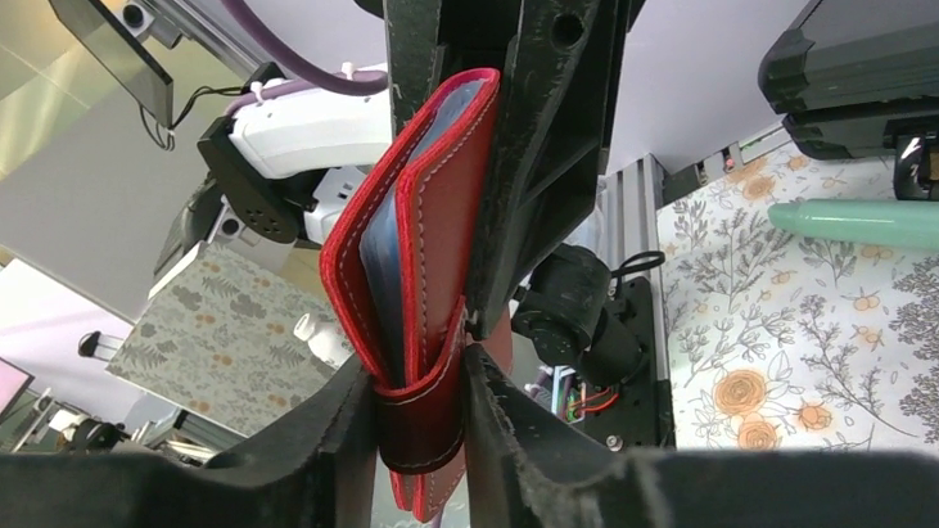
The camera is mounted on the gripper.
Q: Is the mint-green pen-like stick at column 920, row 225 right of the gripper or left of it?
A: right
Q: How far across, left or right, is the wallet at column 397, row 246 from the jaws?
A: left by 0.004m
